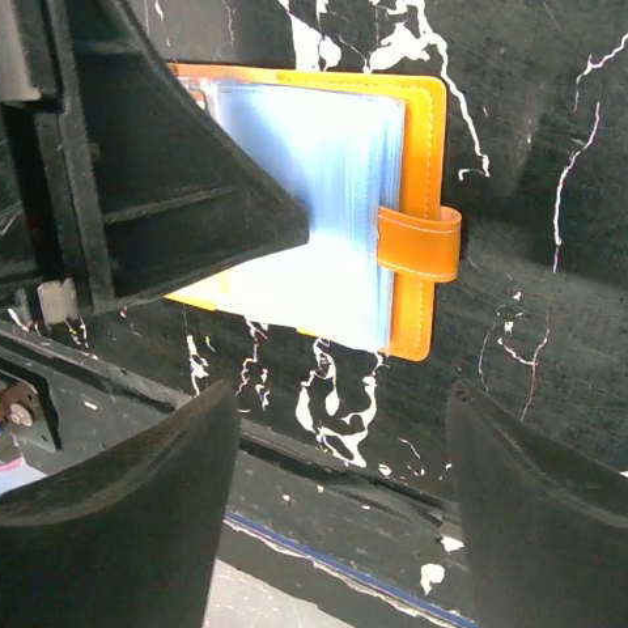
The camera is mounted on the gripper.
**Question:** please estimate depth for the orange card holder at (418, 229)
[A] 9 cm
[B] 18 cm
**Answer:** [B]

**Question:** Which way should the end effector shift to line up with the orange card holder, left or right?
[A] right
[B] left
**Answer:** [A]

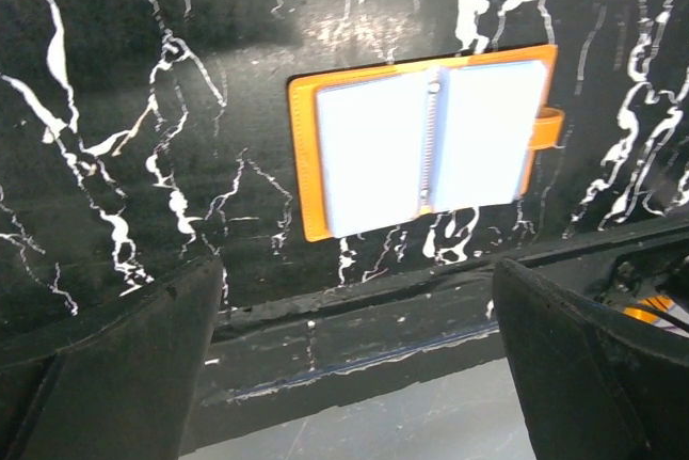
**Question:** please estimate depth for the pale blue card at (371, 113)
[A] 16 cm
[B] 10 cm
[C] 25 cm
**Answer:** [C]

**Question:** Which way should the end effector shift to line up with the card holder at (418, 133), left or right?
[A] right
[B] left
**Answer:** [A]

